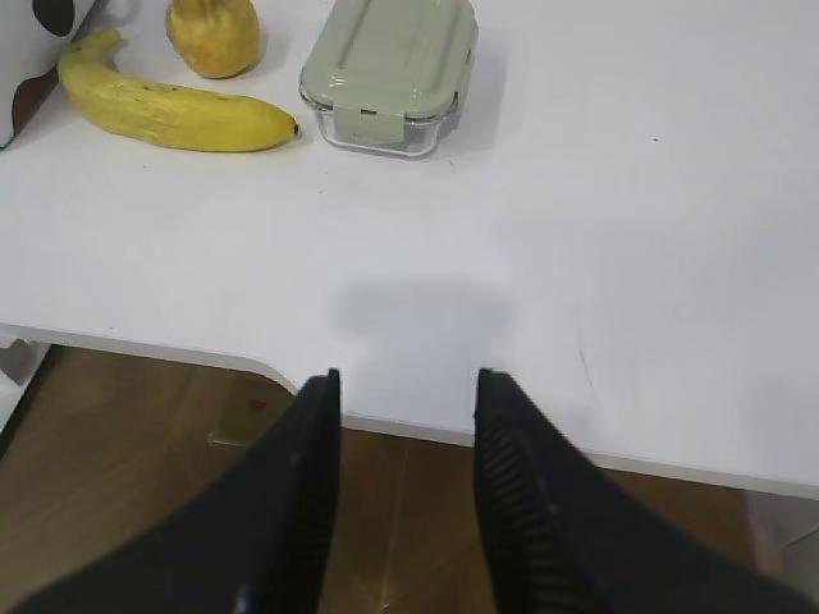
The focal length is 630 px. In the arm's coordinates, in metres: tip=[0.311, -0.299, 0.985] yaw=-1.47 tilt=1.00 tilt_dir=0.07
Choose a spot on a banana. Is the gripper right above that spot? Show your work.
Banana: at (172, 115)
Spot straight below the gripper: (377, 572)
Gap right in the image ≈ -0.138 m
Gap up in the image ≈ 0.276 m
Image right, in the arm's axes = (cos(yaw), sin(yaw)) = (cos(-1.47), sin(-1.47)) = (0.101, -0.995)
Image up, in the arm's axes = (-sin(yaw), cos(yaw)) = (0.995, 0.101)
Move = gap right × image right + gap up × image up = -0.138 × (0.101, -0.995) + 0.276 × (0.995, 0.101) = (0.261, 0.165) m
Target = tip + move = (0.311, -0.299) + (0.261, 0.165) = (0.572, -0.134) m
Length of the move = √(0.261² + 0.165²) = 0.309 m
Lined up (within 0.02 m)? 0.309 ≥ 0.02, so no
